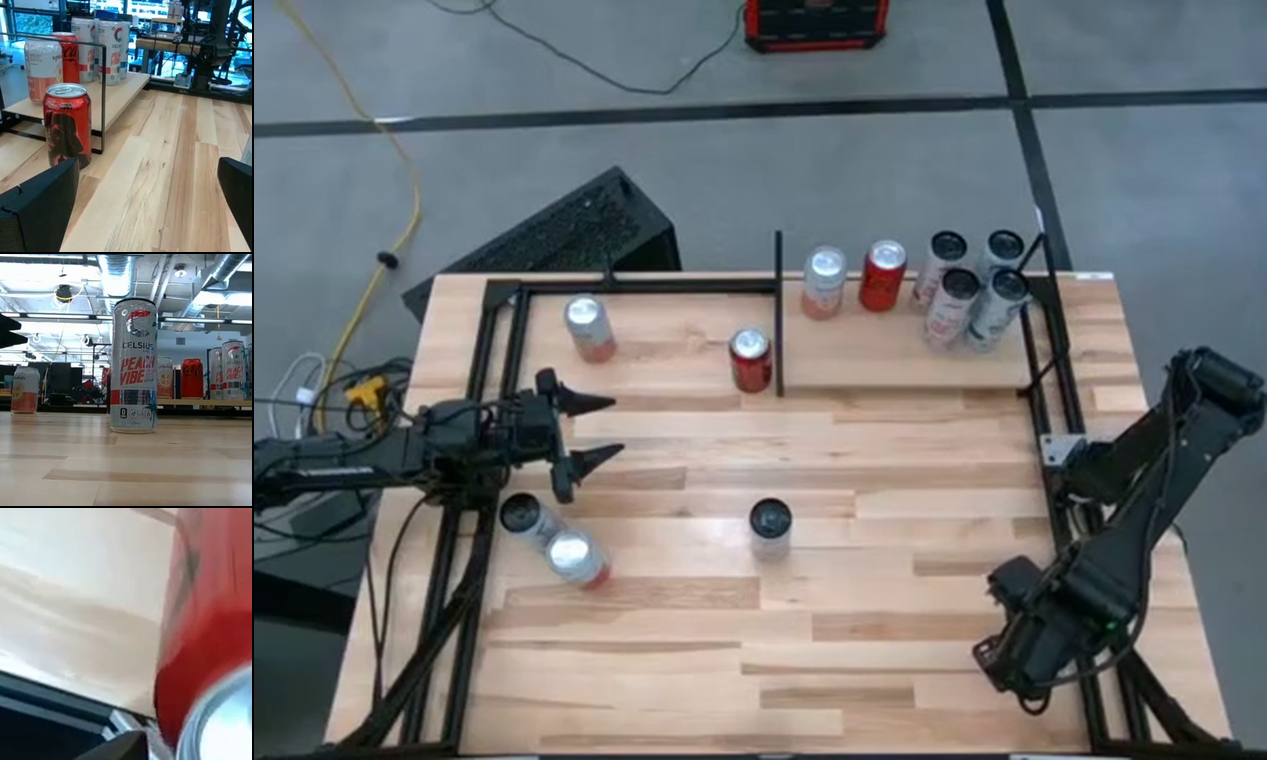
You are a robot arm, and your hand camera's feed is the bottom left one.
the camera and point (160, 606) more than 50cm apart? Answer yes or no.

no

Is the distance from the camera to point (241, 720) smaller than the distance from the camera to point (80, 663)? Answer yes or no.

yes

Point (106, 589) is it farther from camera than point (205, 658)? Answer yes or no.

yes

Check whether the distance from the camera to point (98, 578) is below 40cm. Answer yes or no.

yes

I want to know how far point (56, 684) is from the camera. Measure in cm. Leave out the unit.

26.2

Say how far point (98, 578) is from point (56, 684). Measure in cm. Leave out the unit.

6.1

how far away is point (205, 658) from point (106, 589)
Measure in cm. Leave out the unit.

13.4

Find the real distance, not the image one, between point (80, 663) and point (160, 606). Measure in cm. Leave out the unit.

4.8

